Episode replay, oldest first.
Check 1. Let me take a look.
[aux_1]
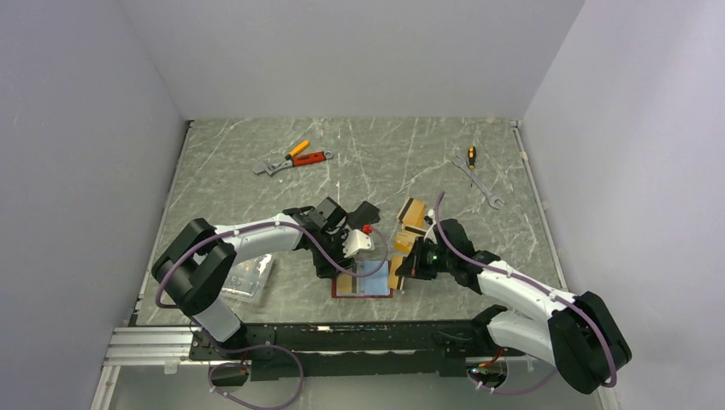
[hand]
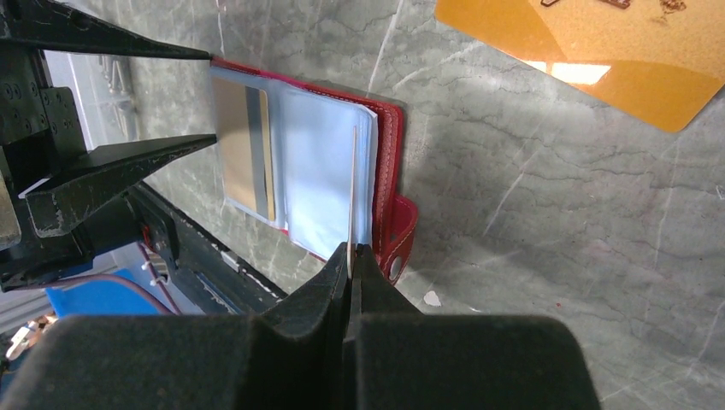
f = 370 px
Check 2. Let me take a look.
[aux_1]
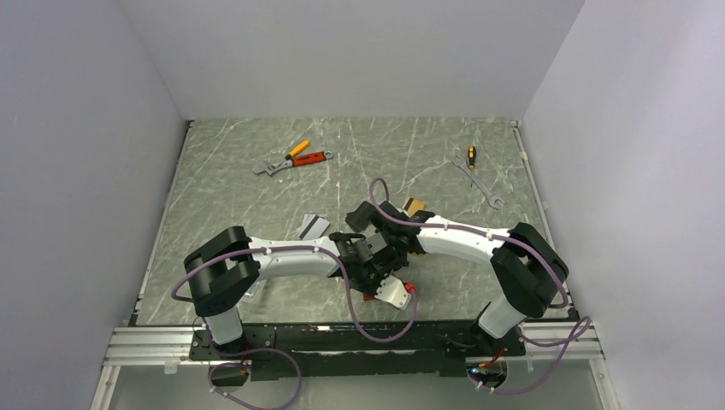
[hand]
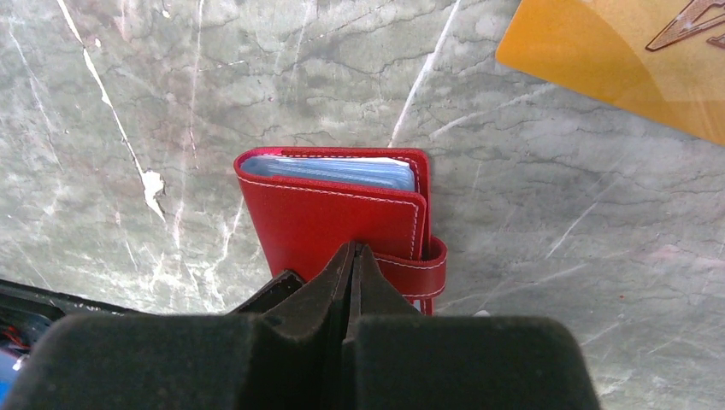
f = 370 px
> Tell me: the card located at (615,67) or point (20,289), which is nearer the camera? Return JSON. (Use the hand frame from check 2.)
{"result": "card located at (615,67)"}
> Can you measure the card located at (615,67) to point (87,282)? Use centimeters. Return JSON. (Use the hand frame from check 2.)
{"result_cm": 33.4}
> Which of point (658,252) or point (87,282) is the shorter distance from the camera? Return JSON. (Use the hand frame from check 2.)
{"result": "point (658,252)"}
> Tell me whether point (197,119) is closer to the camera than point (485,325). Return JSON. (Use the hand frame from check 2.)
{"result": false}
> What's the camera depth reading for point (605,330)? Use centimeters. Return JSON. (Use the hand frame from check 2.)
{"result_cm": 16.9}
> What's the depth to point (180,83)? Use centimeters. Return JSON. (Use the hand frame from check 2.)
{"result_cm": 14.3}
